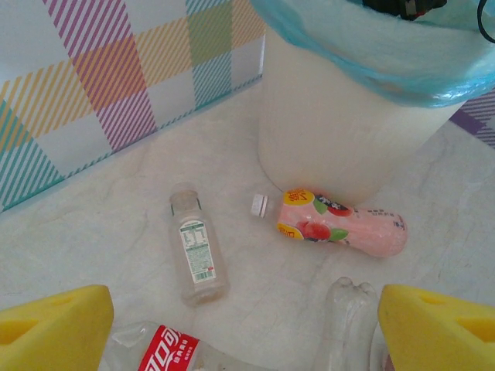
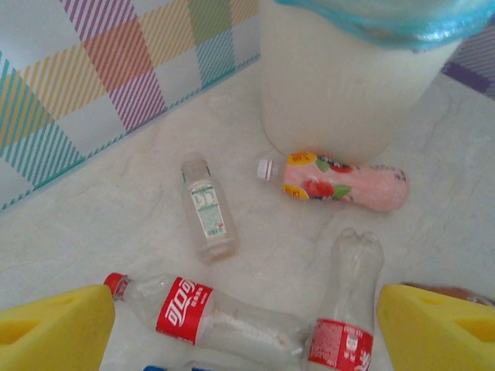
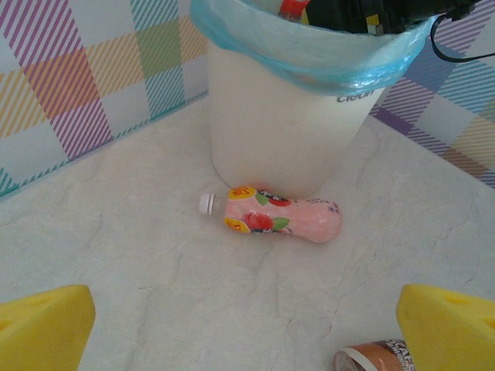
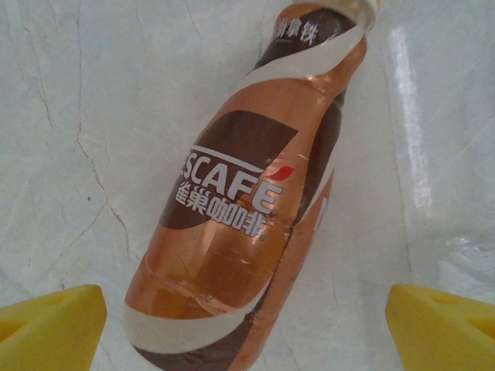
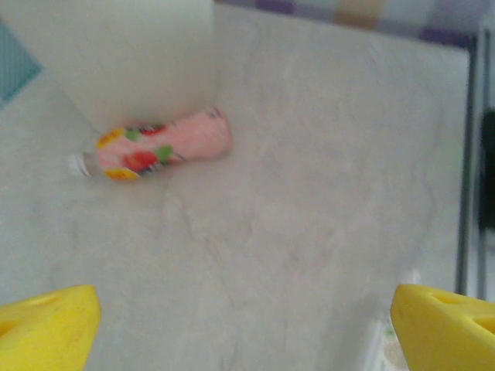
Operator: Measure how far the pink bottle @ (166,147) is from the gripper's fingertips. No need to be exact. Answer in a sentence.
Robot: The distance separating the pink bottle @ (166,147) from the fingertips is 317 millimetres.
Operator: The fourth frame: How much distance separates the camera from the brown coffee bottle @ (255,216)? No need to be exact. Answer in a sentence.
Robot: In camera coordinates, the brown coffee bottle @ (255,216) has a depth of 94 millimetres.
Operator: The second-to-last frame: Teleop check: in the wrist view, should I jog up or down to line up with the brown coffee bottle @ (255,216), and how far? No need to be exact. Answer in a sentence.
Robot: In the gripper frame, the vertical correction needed to align with the brown coffee bottle @ (255,216) is 23 millimetres up.
